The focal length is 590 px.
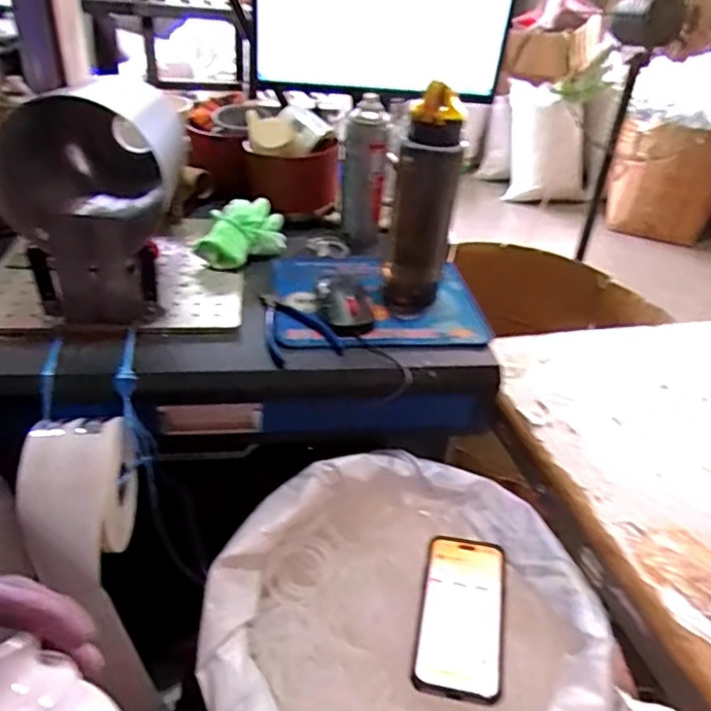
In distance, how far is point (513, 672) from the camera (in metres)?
0.569

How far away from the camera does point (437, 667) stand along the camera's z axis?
1.777 feet

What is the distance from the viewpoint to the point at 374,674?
1.850 ft

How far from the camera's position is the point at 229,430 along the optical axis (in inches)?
25.36

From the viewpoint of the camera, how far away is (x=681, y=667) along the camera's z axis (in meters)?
0.472

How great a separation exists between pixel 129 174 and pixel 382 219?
38.3 centimetres

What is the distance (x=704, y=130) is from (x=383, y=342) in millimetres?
2399

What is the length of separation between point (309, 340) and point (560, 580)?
36.0cm

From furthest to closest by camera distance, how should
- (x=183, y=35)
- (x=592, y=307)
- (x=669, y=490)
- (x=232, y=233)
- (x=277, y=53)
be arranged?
(x=183, y=35) → (x=592, y=307) → (x=277, y=53) → (x=232, y=233) → (x=669, y=490)

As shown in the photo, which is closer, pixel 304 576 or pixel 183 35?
pixel 304 576

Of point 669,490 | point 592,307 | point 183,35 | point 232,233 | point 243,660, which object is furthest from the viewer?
point 183,35

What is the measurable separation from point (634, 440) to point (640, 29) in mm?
1319

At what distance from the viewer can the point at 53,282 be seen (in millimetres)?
623

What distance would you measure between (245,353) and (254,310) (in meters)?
0.083

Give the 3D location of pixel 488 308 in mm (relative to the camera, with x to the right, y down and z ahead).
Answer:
(328, -117, 1448)

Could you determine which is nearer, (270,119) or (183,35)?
(270,119)

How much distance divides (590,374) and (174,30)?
1.920m

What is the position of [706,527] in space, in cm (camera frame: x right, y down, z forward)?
(34.9, 17.2, 58.3)

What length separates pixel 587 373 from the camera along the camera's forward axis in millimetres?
790

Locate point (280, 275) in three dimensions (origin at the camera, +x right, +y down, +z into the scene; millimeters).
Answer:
(-99, -105, 767)

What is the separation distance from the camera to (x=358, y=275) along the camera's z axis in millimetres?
776

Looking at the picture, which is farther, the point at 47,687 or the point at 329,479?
the point at 329,479

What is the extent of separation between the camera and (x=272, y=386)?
627mm
